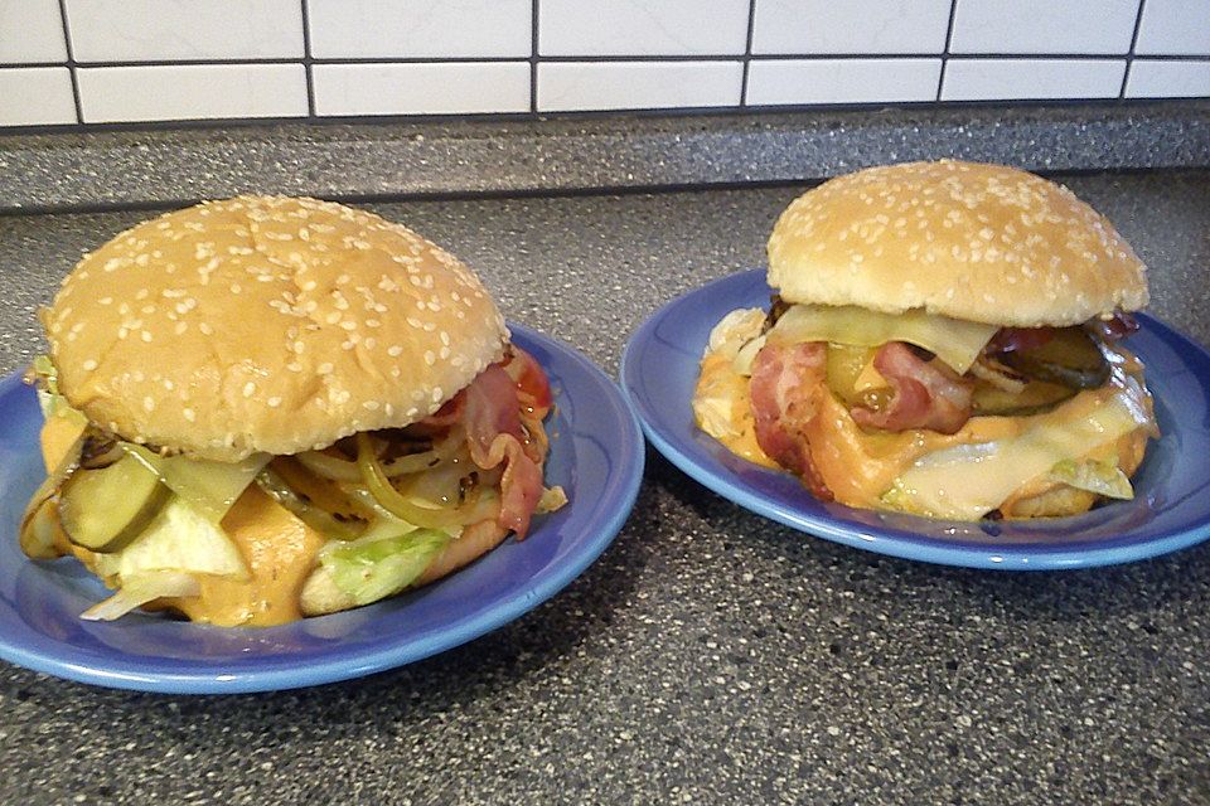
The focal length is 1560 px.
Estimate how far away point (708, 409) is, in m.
0.507
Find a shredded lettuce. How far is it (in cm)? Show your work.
Position in the image: (177, 547)
Edges: (95, 556), (233, 543)
Size in pixels = sqrt((233 - 95)^2 + (556 - 543)^2) = 139 px
Physical size: about 3.6 cm
Depth = focal length * physical size / size in pixels = 1560 * 3.6 / 139 = 40.4 cm
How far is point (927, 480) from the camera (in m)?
0.466
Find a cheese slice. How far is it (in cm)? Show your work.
Position in the image: (1008, 461)
Edges: (893, 506), (1145, 408)
Size in pixels = sqrt((1145 - 893)^2 + (506 - 408)^2) = 270 px
Physical size: about 8.1 cm
Depth = focal length * physical size / size in pixels = 1560 * 8.1 / 270 = 46.8 cm
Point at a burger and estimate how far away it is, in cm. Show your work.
Position in the image: (281, 416)
Edges: (47, 420), (550, 408)
Size in pixels = sqrt((550 - 47)^2 + (420 - 408)^2) = 503 px
Physical size: about 13.3 cm
Depth = focal length * physical size / size in pixels = 1560 * 13.3 / 503 = 41.2 cm
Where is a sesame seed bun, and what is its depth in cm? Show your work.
Position in the image: (266, 329)
Edges: (51, 336), (501, 317)
Size in pixels = sqrt((501 - 51)^2 + (336 - 317)^2) = 450 px
Physical size: about 11.8 cm
Depth = focal length * physical size / size in pixels = 1560 * 11.8 / 450 = 40.9 cm
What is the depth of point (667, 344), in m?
0.554
